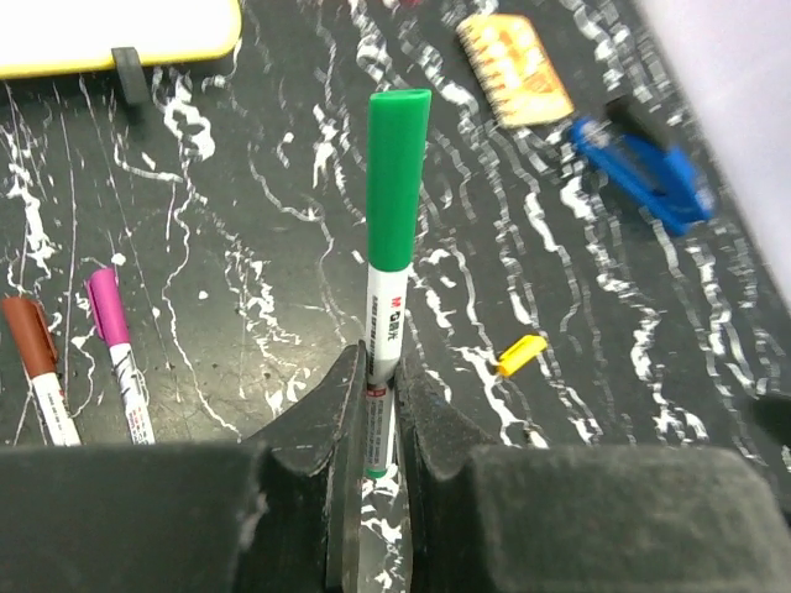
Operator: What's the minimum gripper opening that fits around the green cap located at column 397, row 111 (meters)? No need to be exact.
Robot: Just about 0.01 m.
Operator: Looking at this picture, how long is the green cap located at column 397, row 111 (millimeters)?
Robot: around 42 mm
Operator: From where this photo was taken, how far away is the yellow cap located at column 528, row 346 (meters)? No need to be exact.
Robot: Roughly 0.35 m from the viewpoint.
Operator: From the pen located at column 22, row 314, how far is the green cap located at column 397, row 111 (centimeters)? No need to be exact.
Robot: Estimated: 23 cm.
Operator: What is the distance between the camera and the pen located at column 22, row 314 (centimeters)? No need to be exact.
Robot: It's roughly 23 cm from the lens.
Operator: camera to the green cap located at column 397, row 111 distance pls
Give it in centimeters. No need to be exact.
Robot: It's 10 cm away.
